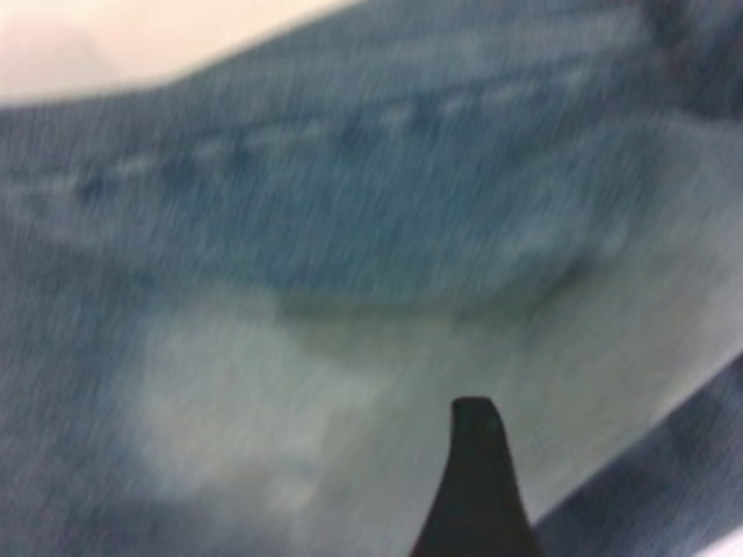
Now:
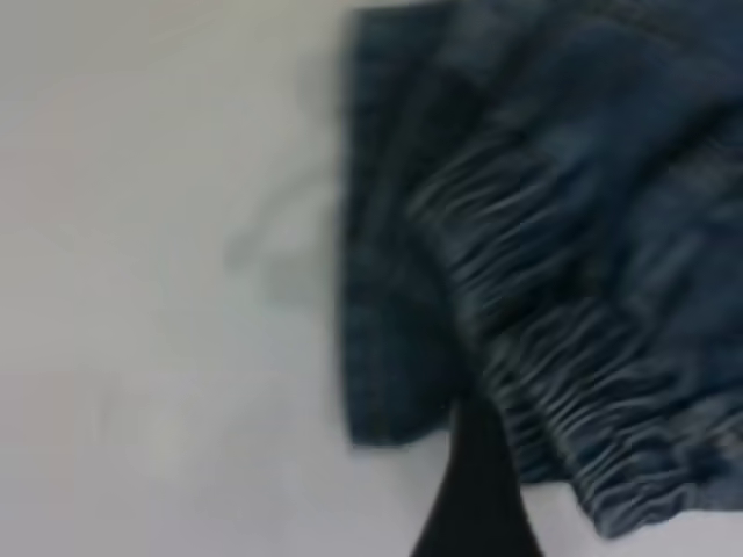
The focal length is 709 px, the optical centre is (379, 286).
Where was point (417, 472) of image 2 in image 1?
out of view
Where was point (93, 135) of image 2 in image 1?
out of view
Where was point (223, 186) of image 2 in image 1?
out of view
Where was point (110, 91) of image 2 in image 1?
out of view
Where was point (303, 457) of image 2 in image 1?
out of view
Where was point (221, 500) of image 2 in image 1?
out of view
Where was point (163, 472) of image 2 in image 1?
out of view
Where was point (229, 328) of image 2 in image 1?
out of view
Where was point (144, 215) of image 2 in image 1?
out of view
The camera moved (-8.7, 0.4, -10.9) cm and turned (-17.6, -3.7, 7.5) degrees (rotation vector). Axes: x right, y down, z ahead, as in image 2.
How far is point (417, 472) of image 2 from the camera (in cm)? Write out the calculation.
Match in image 1: out of view, so can't triangulate
Depth ≈ 30.1 cm
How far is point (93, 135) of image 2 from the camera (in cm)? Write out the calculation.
Match in image 1: out of view, so can't triangulate
Depth ≈ 29.2 cm
